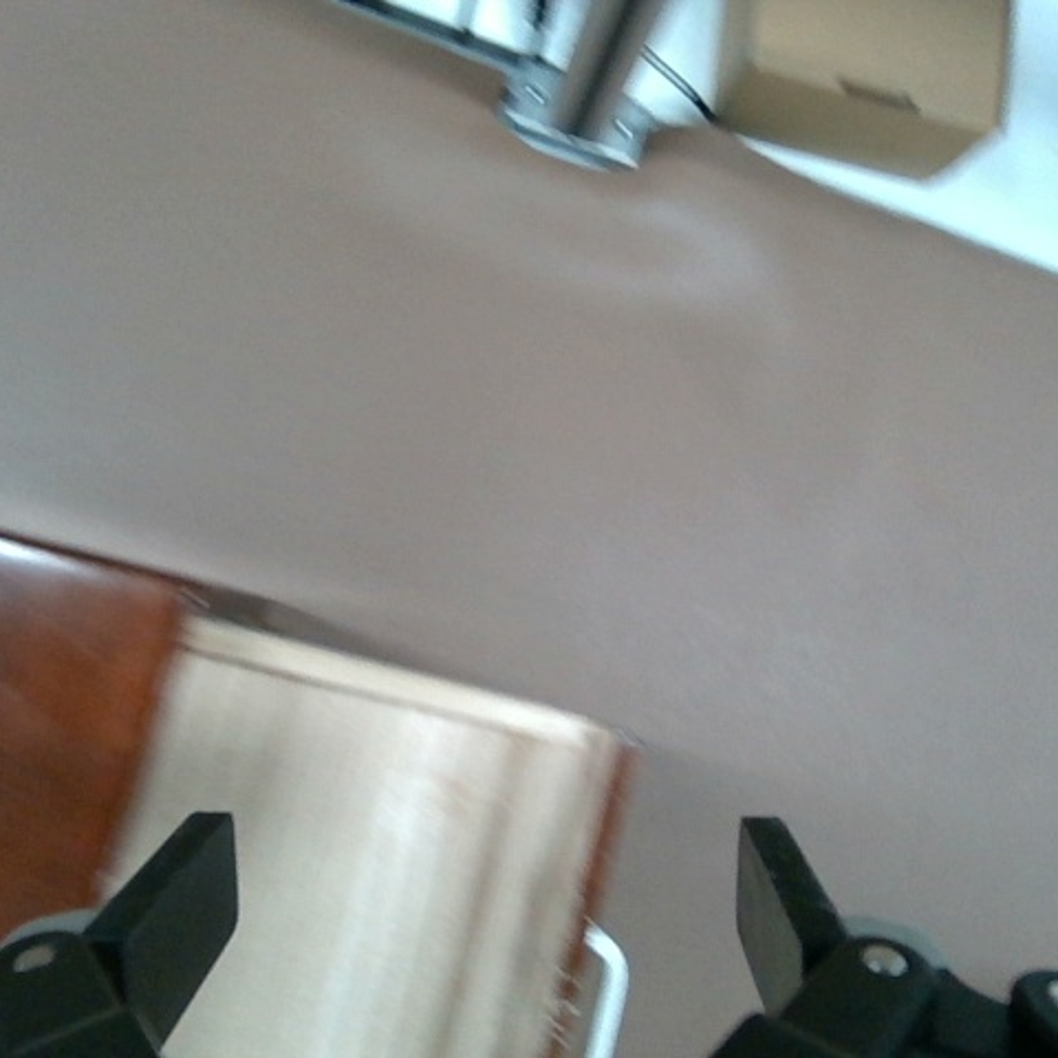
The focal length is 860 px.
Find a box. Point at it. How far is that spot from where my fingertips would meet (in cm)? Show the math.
Where the fingertips would meet: at (486, 861), depth: about 16.4 cm
Box: at (893, 87), depth: about 51.4 cm
Ahead = object depth - fingertip depth = 51.4 - 16.4 = 35.0 cm
Right of the fingertips: about 22.5 cm
Down from the fingertips: about -33.6 cm
Total distance = sqrt(ahead^2 + right^2 + down^2) = sqrt(35.0^2 + 22.5^2 + (-33.6)^2) = 53.5 cm
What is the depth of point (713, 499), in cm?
51.9
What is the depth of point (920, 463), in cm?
55.0
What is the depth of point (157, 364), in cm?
46.1
